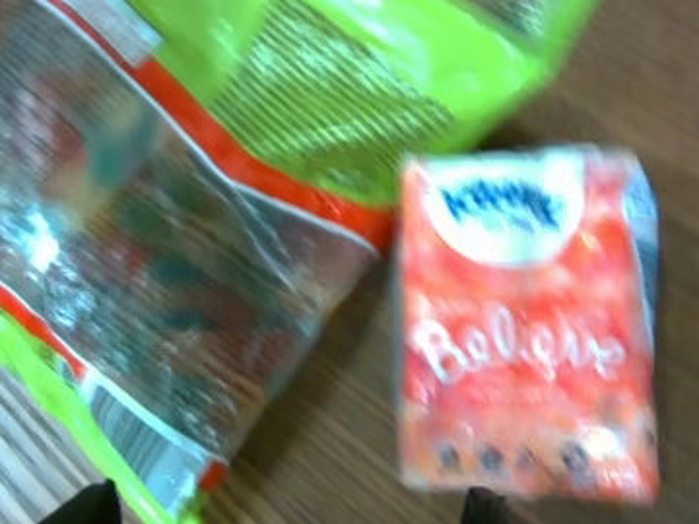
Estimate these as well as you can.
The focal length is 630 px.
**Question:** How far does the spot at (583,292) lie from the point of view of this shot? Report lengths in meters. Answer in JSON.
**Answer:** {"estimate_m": 0.136}

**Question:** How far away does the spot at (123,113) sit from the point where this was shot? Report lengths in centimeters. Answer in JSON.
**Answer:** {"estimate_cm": 16.1}

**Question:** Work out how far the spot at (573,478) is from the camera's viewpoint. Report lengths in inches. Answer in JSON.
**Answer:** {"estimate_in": 5.1}

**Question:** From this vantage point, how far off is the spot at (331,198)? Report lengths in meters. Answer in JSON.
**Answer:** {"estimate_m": 0.158}

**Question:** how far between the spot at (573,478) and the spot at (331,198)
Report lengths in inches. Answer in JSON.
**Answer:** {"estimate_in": 3.2}

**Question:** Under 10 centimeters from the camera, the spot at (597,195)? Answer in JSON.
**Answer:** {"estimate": false}

